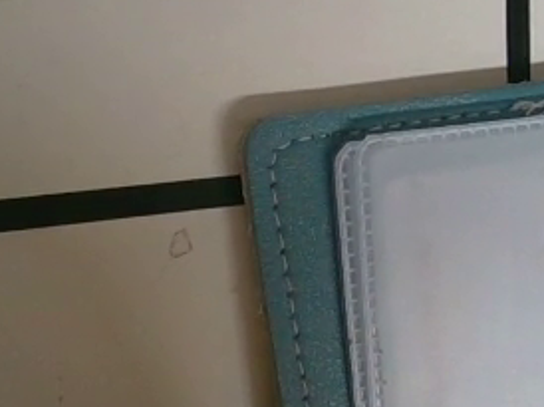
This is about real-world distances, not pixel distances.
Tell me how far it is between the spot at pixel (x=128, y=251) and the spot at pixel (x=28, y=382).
0.8in
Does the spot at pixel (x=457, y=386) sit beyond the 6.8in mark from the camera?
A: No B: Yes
A: No
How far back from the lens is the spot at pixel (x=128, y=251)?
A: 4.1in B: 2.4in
A: 4.1in
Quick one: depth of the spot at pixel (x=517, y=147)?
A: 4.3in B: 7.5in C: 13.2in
A: 4.3in
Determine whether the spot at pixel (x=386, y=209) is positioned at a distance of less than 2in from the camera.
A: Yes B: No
B: No
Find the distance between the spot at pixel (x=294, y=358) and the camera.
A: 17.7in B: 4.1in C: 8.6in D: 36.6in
B: 4.1in
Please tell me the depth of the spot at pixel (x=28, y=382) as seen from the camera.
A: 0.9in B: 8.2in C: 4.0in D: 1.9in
C: 4.0in
